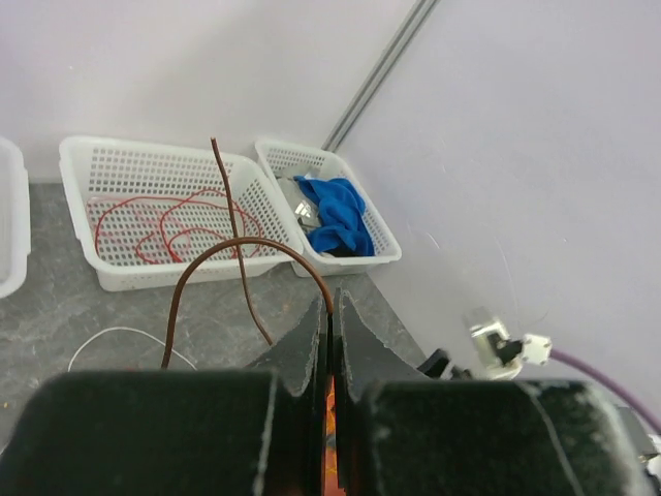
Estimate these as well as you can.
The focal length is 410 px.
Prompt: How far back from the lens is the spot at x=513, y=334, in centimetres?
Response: 79.1

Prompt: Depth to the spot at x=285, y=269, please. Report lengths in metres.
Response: 0.823

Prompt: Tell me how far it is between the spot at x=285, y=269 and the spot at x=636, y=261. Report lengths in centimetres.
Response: 61.3

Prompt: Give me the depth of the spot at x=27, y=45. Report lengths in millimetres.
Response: 519

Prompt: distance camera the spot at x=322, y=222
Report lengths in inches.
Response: 33.4

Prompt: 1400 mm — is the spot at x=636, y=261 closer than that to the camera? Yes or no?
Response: Yes

